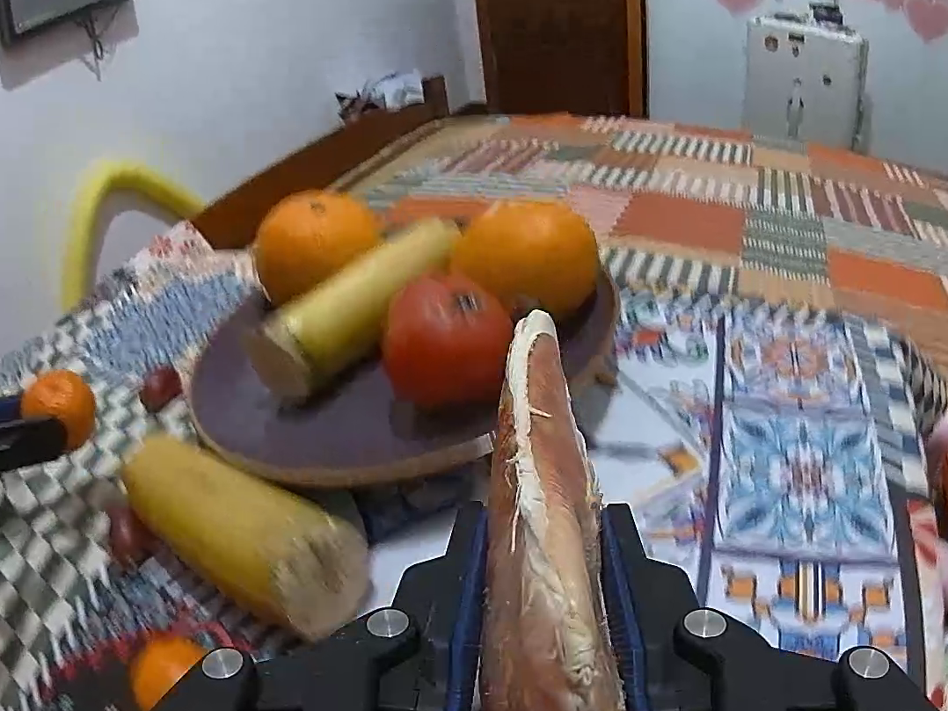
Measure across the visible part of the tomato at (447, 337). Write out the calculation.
Physical size ~ 4.6 cm
Opposite edges: (434, 407), (459, 276)
Size in the image = sqrt((459 - 434)**2 + (407 - 276)**2) = 133 px
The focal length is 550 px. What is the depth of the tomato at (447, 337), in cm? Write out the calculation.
Depth = focal length * physical size / size in the image = 550 * 4.6 / 133 = 19.0 cm
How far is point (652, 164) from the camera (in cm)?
93.4
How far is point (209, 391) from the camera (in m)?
0.206
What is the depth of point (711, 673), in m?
0.067
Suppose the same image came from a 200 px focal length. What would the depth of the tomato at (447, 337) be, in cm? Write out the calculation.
Depth = focal length * physical size / size in the image = 200 * 4.6 / 133 = 6.9 cm
